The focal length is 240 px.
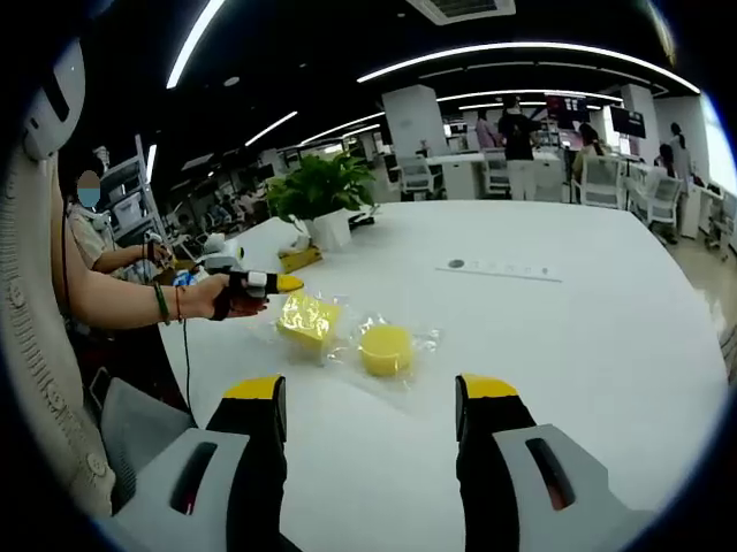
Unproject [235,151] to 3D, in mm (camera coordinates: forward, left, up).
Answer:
(4530, 3122, 2803)

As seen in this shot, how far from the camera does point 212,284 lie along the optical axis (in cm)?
34.9

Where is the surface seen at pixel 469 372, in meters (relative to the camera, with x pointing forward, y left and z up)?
(0.291, -0.134, -0.136)

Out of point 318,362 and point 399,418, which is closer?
point 399,418

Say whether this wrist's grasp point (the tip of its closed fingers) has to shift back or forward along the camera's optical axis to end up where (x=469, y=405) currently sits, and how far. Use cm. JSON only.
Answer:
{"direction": "back", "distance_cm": 5.0}

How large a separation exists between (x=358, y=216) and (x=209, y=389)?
83.9cm

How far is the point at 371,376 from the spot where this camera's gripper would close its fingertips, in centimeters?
22.4

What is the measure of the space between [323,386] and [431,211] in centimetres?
84.1

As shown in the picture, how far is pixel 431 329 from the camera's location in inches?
15.16

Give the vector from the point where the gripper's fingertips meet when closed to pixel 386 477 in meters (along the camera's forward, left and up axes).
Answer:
(0.063, -0.006, -0.166)

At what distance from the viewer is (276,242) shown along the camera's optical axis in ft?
3.720

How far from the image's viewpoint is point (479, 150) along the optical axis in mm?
4295

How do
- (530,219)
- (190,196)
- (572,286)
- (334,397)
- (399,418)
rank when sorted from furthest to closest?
(190,196), (530,219), (572,286), (334,397), (399,418)

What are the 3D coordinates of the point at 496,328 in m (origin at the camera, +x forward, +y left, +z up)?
(0.344, -0.202, -0.091)

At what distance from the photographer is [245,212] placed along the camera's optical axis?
16.557 feet

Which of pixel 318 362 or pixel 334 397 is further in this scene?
pixel 318 362

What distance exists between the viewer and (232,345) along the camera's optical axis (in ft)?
1.524

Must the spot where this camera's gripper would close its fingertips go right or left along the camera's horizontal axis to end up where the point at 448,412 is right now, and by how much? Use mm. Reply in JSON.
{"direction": "right", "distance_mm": 83}

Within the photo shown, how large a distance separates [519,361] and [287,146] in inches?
231.85

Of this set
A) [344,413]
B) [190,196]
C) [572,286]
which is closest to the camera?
[344,413]

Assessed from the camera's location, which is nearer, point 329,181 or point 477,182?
point 329,181

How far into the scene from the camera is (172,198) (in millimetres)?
4064

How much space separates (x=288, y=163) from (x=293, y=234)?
15.640 ft

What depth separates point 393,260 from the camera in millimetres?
643

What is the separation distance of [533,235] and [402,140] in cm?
513.3

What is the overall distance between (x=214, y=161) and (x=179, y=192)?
3.680 feet

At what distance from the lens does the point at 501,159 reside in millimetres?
2429
